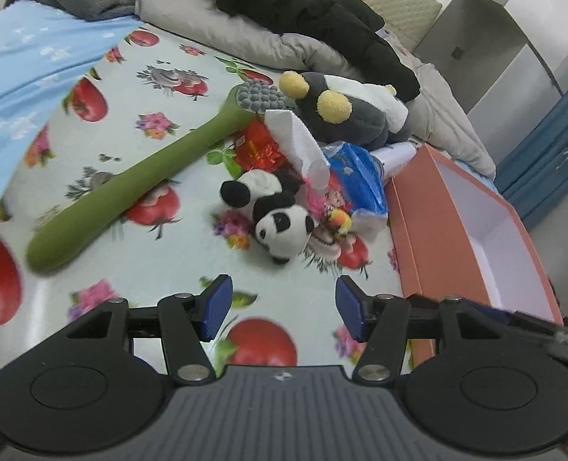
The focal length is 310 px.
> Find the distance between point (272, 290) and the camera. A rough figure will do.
Approx. 12 in.
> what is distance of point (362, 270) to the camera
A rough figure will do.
Approx. 15 in.
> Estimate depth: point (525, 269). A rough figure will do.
Approx. 18 in.
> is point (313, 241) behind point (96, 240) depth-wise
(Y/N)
Y.
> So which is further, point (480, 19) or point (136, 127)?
Point (480, 19).
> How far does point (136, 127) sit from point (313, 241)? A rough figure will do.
Approx. 11 in.
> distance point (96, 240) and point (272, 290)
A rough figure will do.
Approx. 7 in.
